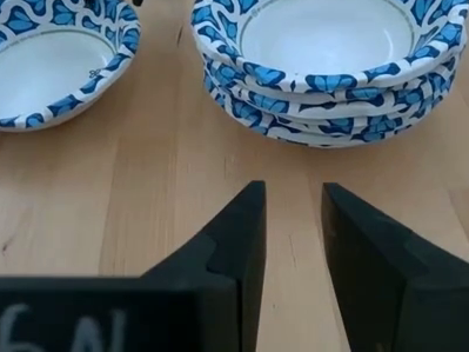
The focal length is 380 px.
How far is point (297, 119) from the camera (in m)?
0.224
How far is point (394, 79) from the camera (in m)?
0.208
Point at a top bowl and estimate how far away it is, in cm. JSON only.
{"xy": [330, 14], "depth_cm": 31.2}
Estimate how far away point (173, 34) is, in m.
0.388
